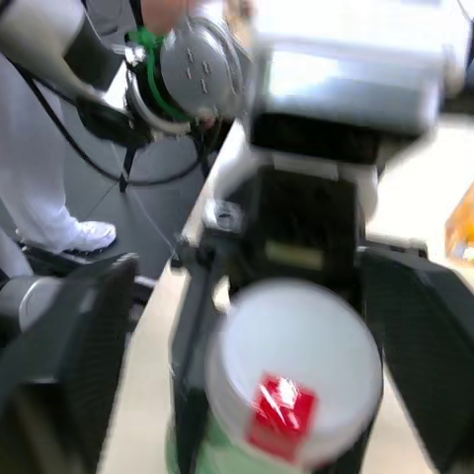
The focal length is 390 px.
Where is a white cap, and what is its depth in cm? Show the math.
Position in the image: (288, 330)
Edge pixels: (210, 343), (378, 399)
Apparent size = sqrt((378 - 210)**2 + (399 - 343)**2) = 177 px
Physical size ~ 3.7 cm
Depth = focal length * physical size / apparent size = 390 * 3.7 / 177 = 8.2 cm
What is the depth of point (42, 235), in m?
1.089
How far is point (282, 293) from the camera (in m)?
0.093
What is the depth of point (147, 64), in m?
0.266
